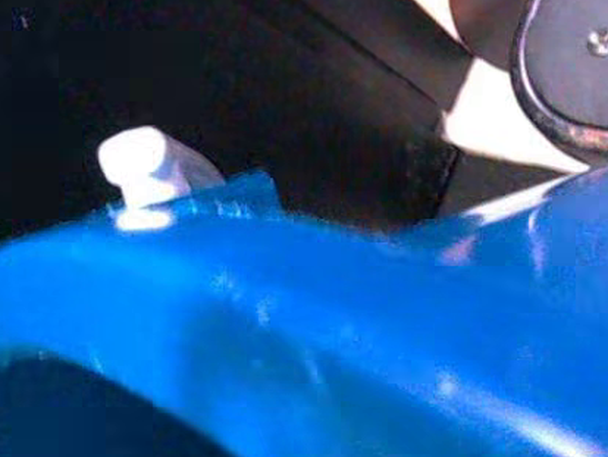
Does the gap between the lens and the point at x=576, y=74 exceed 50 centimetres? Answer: nope
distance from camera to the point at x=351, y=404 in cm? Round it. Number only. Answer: 5
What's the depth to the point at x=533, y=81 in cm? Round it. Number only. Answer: 27
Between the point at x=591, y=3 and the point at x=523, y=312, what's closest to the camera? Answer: point at x=523, y=312
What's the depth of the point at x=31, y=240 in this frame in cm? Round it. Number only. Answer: 7
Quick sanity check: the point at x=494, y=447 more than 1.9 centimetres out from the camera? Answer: yep
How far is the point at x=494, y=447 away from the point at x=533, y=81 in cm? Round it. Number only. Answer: 27
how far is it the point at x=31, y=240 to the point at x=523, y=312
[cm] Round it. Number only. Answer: 5
